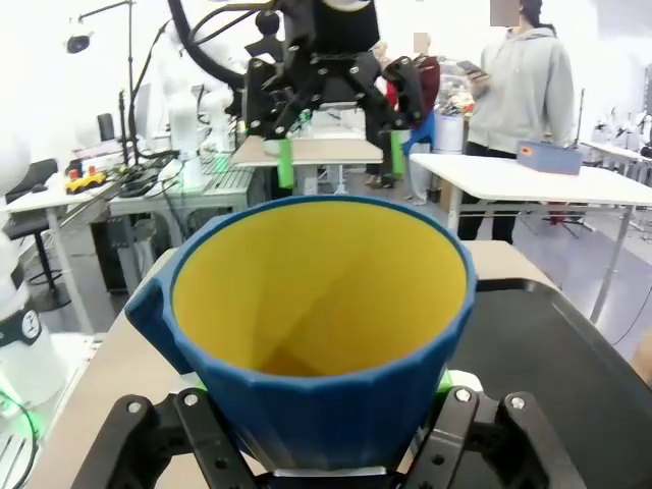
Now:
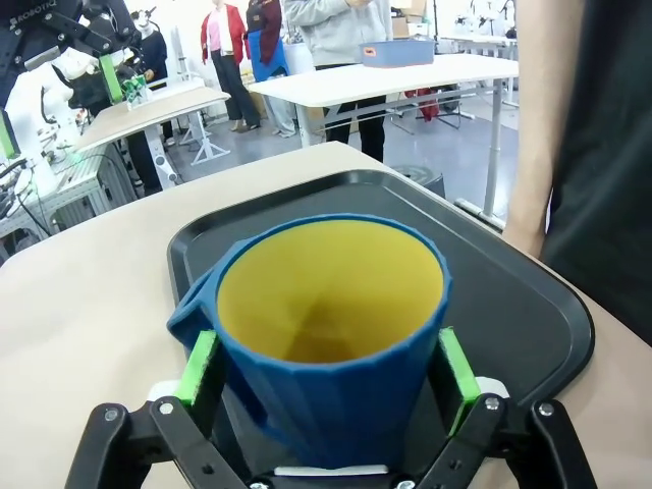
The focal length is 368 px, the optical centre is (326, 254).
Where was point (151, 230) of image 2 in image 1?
hidden
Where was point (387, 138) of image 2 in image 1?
[513, 234]
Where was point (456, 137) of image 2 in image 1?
[573, 245]
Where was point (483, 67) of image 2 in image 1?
[624, 190]
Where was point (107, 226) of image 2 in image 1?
hidden
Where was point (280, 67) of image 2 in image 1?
[428, 136]
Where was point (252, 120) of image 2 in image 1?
[387, 180]
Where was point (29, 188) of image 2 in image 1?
[175, 179]
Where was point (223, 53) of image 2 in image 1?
hidden
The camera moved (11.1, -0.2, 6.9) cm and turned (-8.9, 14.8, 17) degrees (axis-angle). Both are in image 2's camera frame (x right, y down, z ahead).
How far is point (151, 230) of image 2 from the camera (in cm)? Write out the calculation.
Same point in image 1: hidden, so can't triangulate
Depth ≈ 41.8 cm
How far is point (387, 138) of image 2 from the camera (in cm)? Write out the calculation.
Same point in image 1: (513, 234)
Lens distortion: too large to triangulate
Depth ≈ 312.4 cm
